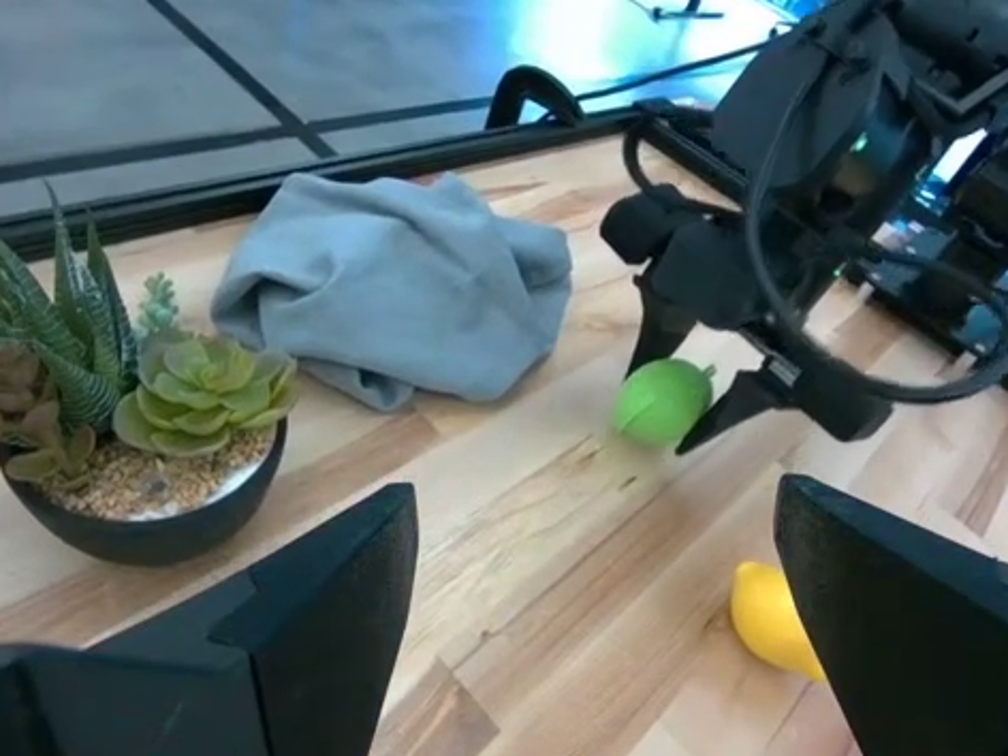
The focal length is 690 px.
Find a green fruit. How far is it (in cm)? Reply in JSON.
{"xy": [663, 400], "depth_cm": 39.5}
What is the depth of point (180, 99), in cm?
213.9
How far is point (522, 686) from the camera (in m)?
0.307
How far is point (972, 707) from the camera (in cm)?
6.4
